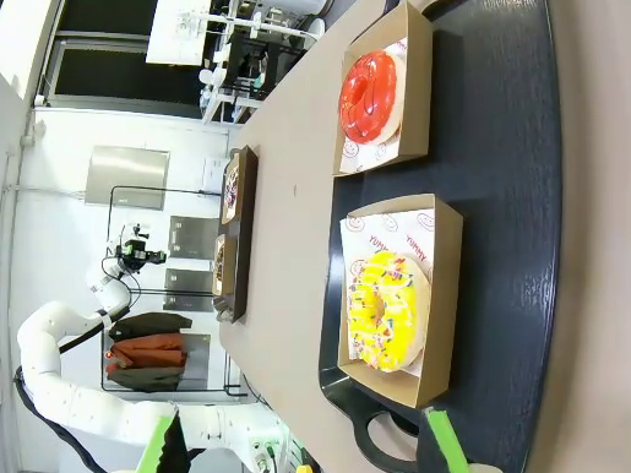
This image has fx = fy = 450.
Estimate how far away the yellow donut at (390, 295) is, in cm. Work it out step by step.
Real span: about 8.9 cm
Opposite edges: (379, 369), (394, 254)
Apparent span = sqrt((394 - 379)^2 + (369 - 254)^2) = 116 px
Distance = focal length * real span / apparent span = 450 * 8.9 / 116 = 34.5 cm
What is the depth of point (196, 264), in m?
4.356
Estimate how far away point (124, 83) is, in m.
3.982
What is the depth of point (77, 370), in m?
4.019
